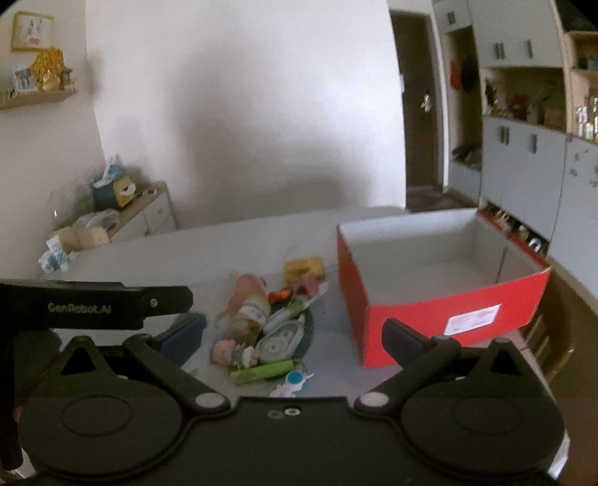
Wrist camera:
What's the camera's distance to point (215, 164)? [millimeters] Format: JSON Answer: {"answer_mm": 1192}
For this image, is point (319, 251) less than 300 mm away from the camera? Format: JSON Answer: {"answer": false}
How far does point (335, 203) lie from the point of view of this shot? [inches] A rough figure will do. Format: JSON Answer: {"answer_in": 55}
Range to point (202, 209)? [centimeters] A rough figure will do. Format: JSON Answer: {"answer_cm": 128}
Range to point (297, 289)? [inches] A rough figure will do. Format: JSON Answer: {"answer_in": 16}
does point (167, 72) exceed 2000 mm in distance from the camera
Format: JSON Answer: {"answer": false}
